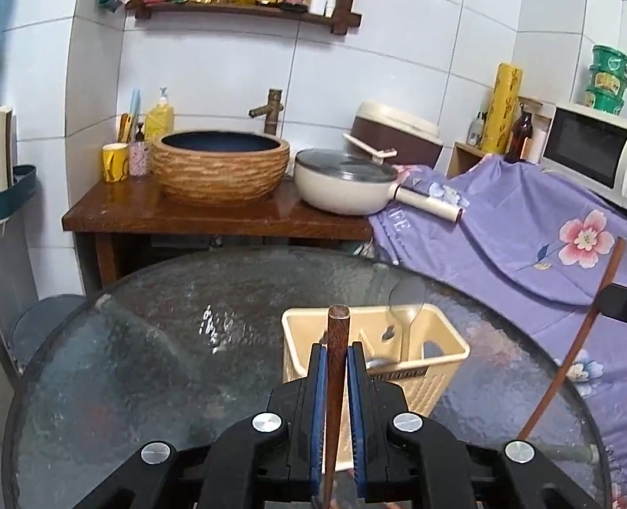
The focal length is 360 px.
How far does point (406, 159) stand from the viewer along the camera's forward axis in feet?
3.497

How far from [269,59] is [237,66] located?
108 mm

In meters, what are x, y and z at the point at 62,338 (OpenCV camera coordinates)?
(-0.350, 0.112, 0.401)

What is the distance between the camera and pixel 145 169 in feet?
3.347

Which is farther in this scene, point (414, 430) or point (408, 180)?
point (408, 180)

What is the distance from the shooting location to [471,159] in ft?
4.199

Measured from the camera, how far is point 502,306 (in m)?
0.782

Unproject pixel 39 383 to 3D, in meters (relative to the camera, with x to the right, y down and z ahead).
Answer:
(-0.338, 0.154, 0.326)

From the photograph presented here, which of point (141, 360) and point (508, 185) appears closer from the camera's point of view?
point (141, 360)

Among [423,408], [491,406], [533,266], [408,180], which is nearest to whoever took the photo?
[423,408]

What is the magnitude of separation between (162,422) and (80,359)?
0.152 metres

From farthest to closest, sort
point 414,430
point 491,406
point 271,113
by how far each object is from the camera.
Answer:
point 271,113 > point 491,406 > point 414,430

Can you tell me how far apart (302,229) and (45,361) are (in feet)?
2.093

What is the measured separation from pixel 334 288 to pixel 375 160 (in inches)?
19.27

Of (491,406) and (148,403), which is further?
(491,406)

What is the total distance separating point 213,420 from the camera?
1.145 ft

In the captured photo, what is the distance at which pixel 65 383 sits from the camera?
0.339 meters

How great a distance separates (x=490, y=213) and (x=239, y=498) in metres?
1.064

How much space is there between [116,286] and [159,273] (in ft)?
0.273

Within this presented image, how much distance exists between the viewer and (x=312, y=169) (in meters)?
0.878

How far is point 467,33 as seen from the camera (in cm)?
112.5

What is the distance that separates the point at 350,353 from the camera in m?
0.113

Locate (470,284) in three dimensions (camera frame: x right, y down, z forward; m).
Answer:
(0.387, 0.074, 0.834)
